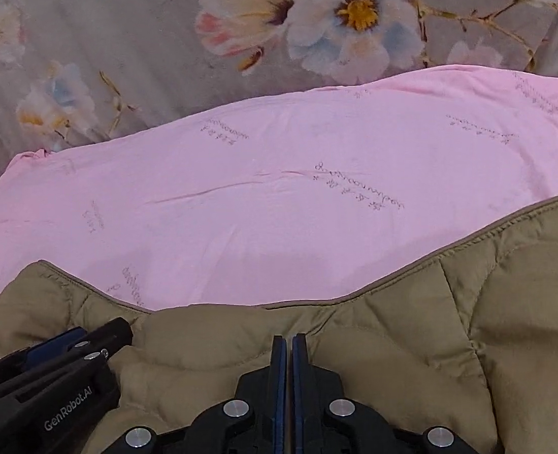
**is the point at (69, 299) more distant from the lens than the point at (339, 397)**
Yep.

**Is the point at (278, 278) less than 10 cm away from where the picture was taken?**
Nope.

**The point at (169, 300) is how far from the camera?**
23.5 cm.

**From the camera's point of view, is the point at (162, 443) more than 3 cm away?**
Yep.

**Given the point at (105, 146) and the point at (320, 344), return the one closer to the camera.**
The point at (320, 344).

**Work out how far the point at (105, 146) is from the point at (69, 299).**
50.3 cm.

